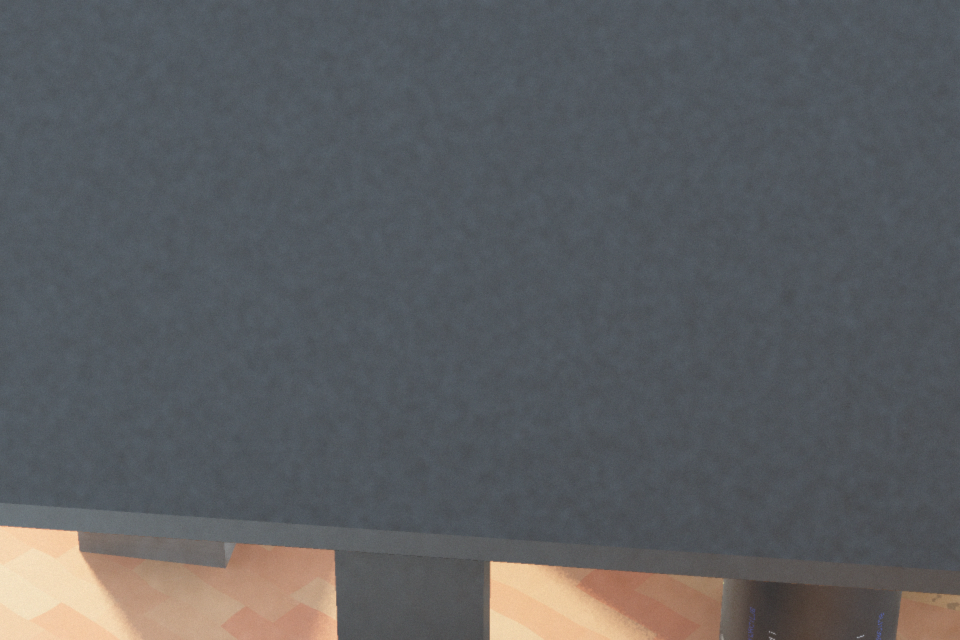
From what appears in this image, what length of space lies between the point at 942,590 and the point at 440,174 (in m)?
0.24

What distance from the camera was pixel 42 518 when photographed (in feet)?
2.98

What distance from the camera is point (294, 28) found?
78.6 centimetres

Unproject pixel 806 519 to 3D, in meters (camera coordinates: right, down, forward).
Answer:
(0.114, 0.069, 0.869)

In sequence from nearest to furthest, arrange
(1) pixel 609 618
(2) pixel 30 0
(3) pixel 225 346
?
1. (2) pixel 30 0
2. (3) pixel 225 346
3. (1) pixel 609 618

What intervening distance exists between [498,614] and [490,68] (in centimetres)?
36.3

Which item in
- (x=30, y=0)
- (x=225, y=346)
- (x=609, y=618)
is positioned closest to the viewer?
(x=30, y=0)

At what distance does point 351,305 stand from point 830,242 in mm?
161

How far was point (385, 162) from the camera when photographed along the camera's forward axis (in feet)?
2.65

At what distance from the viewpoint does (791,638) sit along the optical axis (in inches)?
39.73

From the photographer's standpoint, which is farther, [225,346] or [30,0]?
[225,346]

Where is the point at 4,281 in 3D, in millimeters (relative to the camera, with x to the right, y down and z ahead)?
(-162, -13, 851)

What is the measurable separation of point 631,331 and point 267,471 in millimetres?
144

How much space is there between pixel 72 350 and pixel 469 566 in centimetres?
16.5

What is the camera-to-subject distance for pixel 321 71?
2.602 feet

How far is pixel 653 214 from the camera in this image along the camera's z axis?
0.81 metres

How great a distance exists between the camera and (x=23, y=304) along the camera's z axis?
85.5 cm

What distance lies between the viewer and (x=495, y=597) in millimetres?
1094

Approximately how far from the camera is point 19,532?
3.709 feet

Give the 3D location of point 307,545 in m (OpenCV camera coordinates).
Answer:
(-0.062, 0.081, 0.900)

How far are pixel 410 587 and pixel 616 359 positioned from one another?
0.14 metres

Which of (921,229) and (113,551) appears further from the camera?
(113,551)
